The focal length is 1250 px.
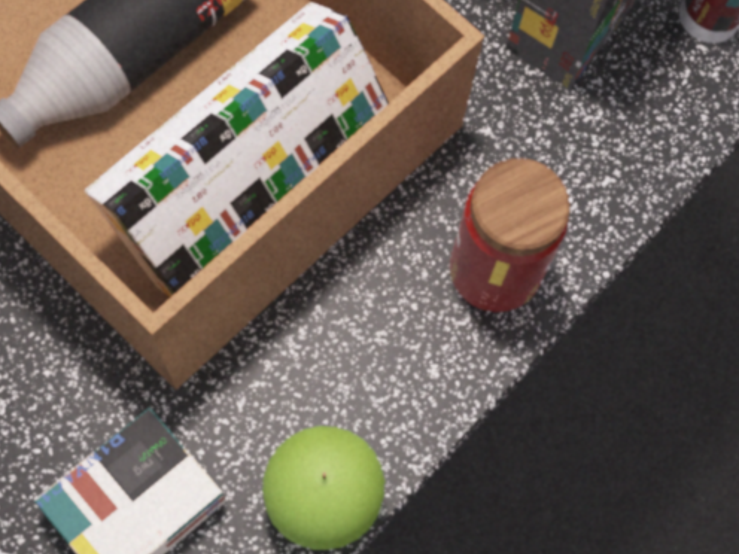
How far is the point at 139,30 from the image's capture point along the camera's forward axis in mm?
798

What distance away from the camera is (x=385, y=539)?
55.14 inches

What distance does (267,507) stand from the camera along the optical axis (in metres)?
0.722

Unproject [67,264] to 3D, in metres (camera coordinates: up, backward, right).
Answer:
(0.007, -0.733, -0.173)

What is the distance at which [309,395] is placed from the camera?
78.6 centimetres

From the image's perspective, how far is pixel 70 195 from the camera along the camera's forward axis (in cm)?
82.1

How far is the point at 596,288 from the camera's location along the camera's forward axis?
817mm

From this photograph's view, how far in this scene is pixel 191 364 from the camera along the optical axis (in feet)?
2.523

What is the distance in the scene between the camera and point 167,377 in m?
0.770

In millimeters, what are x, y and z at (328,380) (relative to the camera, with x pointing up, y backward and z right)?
(-65, -790, -25)

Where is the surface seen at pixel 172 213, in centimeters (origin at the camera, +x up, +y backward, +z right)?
(3.7, -74.2, -11.5)

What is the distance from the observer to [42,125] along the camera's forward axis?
0.836 m
